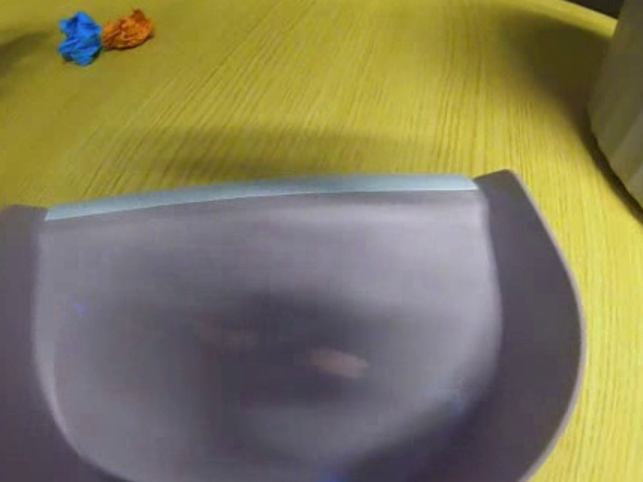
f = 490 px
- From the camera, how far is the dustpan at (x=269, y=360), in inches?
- Maybe 5.7 in.
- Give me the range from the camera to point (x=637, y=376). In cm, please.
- It's about 14.8 cm away.
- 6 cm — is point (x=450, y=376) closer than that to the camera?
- No.
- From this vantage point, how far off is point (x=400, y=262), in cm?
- Close to 16.2 cm.
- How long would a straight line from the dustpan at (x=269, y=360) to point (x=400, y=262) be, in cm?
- The distance is about 5.8 cm.
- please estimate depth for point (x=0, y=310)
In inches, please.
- That's 5.4 in.
